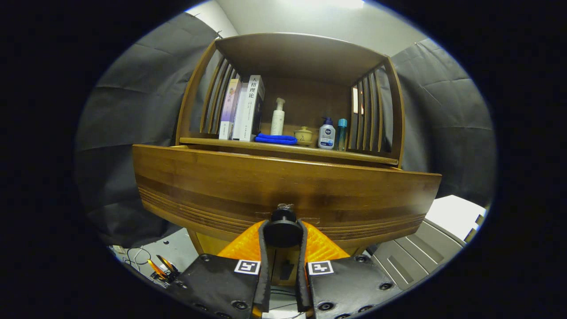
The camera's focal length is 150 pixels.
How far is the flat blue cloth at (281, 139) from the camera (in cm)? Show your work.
Real span ≈ 13.4 cm
Endpoints: (255, 137), (297, 141)
Span in pixels = √((297 − 255)² + (141 − 137)²) = 42 px
Depth = focal length × real span ÷ span in pixels = 150 × 13.4 ÷ 42 = 47.9 cm
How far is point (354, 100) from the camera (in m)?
0.54
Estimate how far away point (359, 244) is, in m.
0.18
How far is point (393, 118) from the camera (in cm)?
28.8
